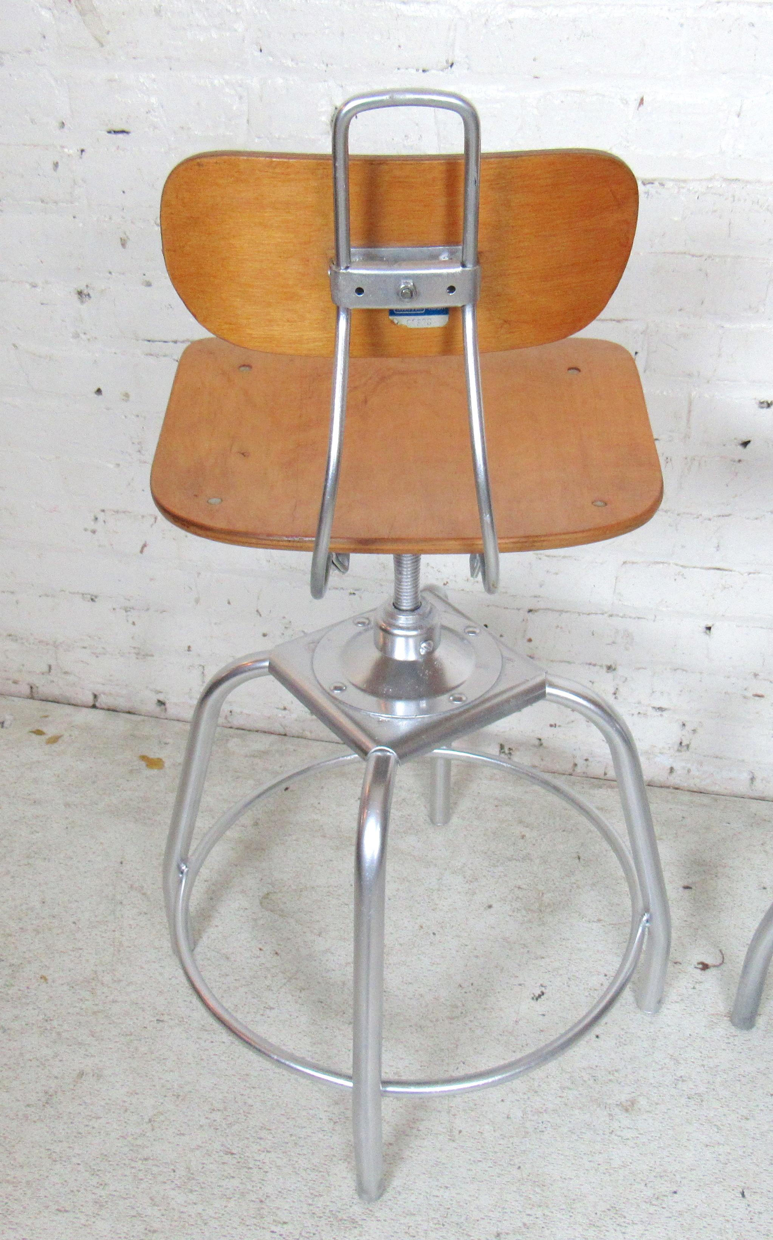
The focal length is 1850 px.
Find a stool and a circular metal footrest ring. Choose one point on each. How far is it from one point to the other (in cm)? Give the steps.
Stool: at (405, 485), depth ≈ 136.7 cm
Circular metal footrest ring: at (414, 1084), depth ≈ 158.5 cm
Gap across the image ≈ 49.6 cm
Depth gap = 158.5 − 136.7 = 21.8 cm
Total distance = √(gap across the image² + depth gap²) = √(49.6² + 21.8²) = 54.2 cm
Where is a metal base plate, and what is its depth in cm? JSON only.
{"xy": [398, 714], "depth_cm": 151.9}
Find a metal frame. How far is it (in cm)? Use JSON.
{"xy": [409, 701], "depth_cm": 153.4}
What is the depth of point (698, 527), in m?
1.870
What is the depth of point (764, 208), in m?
1.669
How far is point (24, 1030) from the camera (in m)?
1.743
